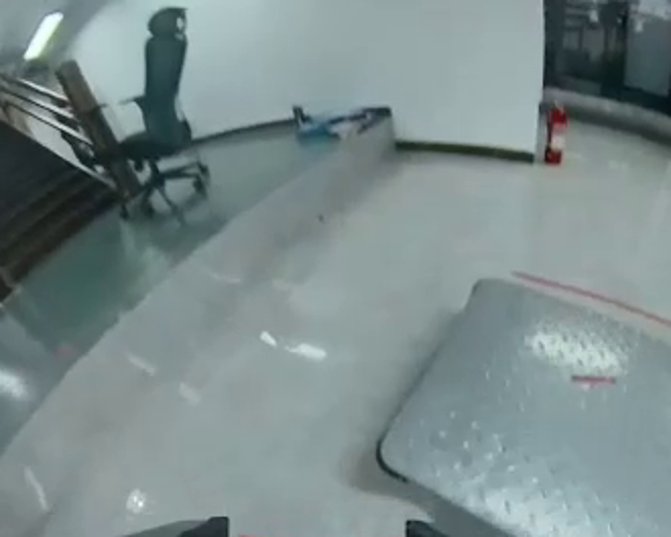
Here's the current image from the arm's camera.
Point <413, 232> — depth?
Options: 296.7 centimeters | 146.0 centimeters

146.0 centimeters

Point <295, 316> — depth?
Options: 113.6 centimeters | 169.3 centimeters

113.6 centimeters

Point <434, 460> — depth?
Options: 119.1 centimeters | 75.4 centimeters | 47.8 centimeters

47.8 centimeters

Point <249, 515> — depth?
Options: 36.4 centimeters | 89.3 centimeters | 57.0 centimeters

57.0 centimeters

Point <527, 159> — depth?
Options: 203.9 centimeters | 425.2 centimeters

203.9 centimeters

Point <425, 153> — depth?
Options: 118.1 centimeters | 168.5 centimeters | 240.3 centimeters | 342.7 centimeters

240.3 centimeters

